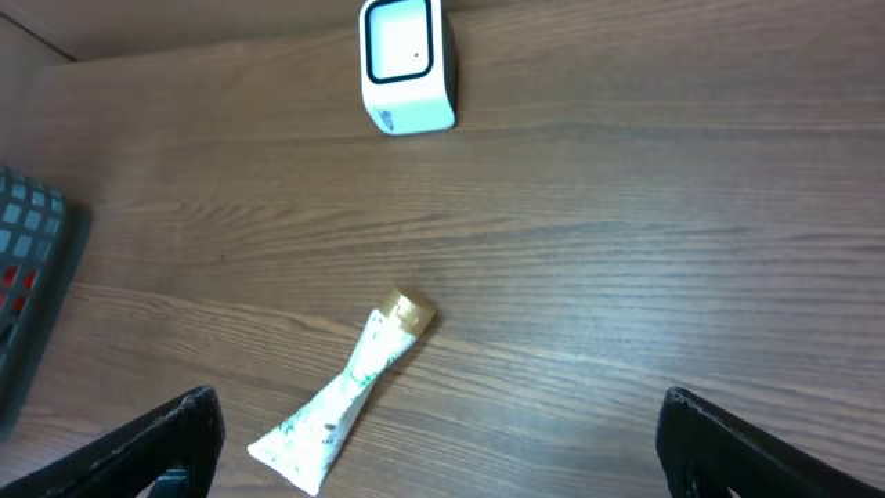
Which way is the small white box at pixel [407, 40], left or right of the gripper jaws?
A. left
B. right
A
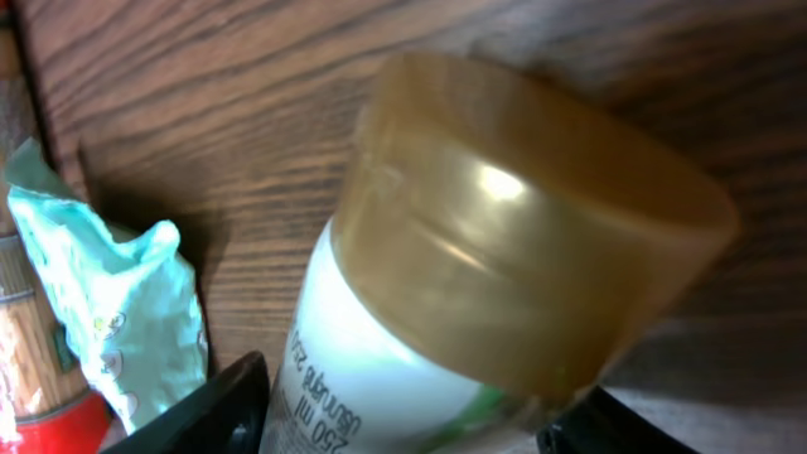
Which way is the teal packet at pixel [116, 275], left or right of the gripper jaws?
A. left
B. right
A
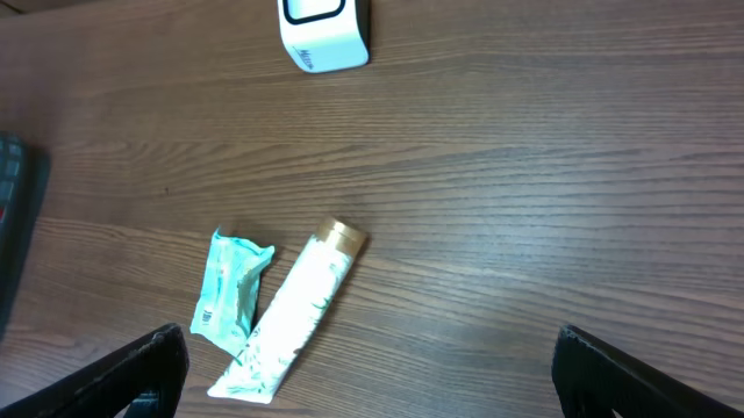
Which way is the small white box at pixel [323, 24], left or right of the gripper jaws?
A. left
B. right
A
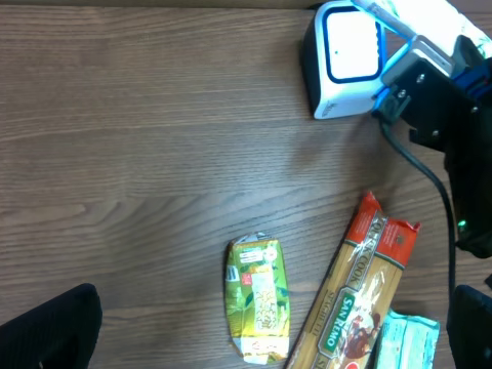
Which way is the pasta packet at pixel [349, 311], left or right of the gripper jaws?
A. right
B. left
A
